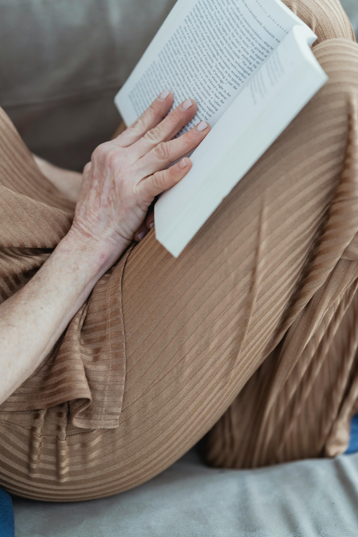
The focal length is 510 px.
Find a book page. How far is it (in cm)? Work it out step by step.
Position in the image: (240, 138)
Edge pixels: (161, 241), (314, 37)
Apparent size = √((314 - 161)² + (241 - 37)²) = 255 px
Physical size ≈ 20.5 cm
Depth = focal length · physical size / apparent size = 510 · 20.5 / 255 = 41.0 cm
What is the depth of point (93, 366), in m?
0.47
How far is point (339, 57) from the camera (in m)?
0.43
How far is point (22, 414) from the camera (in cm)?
48.3
